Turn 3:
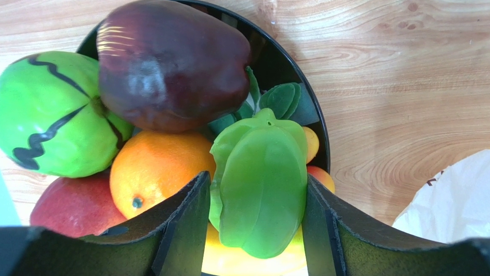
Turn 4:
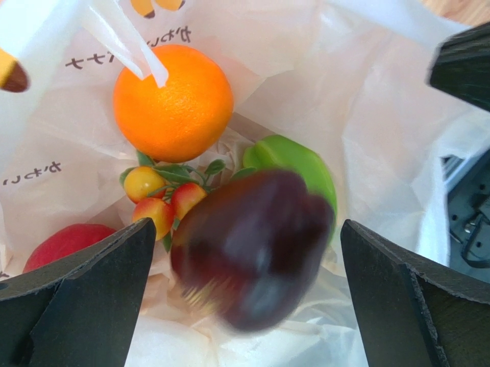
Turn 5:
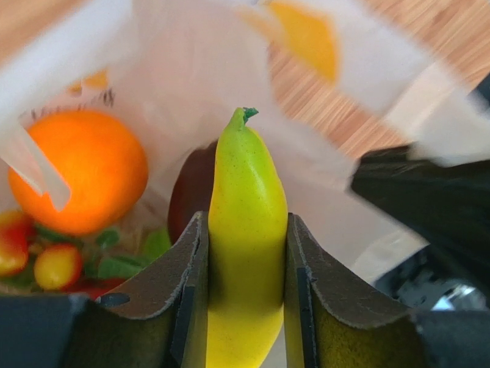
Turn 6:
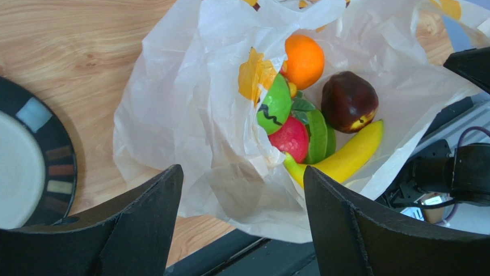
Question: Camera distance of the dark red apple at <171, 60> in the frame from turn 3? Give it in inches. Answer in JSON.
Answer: {"answer_in": 5.2}

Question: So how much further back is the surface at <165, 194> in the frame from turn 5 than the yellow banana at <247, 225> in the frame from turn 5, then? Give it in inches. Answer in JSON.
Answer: {"answer_in": 5.5}

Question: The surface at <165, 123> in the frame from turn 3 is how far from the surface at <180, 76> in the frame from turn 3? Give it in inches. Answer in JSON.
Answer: {"answer_in": 1.3}

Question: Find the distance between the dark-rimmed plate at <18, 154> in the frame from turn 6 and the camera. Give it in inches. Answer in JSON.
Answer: {"answer_in": 11.0}

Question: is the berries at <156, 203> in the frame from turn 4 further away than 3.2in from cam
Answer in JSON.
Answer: {"answer": true}

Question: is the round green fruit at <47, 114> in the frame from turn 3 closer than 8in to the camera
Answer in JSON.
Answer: {"answer": true}

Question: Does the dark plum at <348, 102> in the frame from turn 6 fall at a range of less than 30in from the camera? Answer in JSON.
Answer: {"answer": true}

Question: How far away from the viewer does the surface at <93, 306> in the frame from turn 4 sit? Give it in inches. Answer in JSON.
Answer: {"answer_in": 3.6}

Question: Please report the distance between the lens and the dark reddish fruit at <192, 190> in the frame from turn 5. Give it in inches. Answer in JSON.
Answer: {"answer_in": 8.4}

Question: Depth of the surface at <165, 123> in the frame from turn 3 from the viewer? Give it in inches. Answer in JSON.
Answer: {"answer_in": 6.0}

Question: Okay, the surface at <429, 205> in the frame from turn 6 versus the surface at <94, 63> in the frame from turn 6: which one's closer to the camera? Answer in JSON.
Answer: {"answer": "surface at <94, 63> in the frame from turn 6"}

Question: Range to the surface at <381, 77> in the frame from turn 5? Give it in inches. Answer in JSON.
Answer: {"answer_in": 4.1}

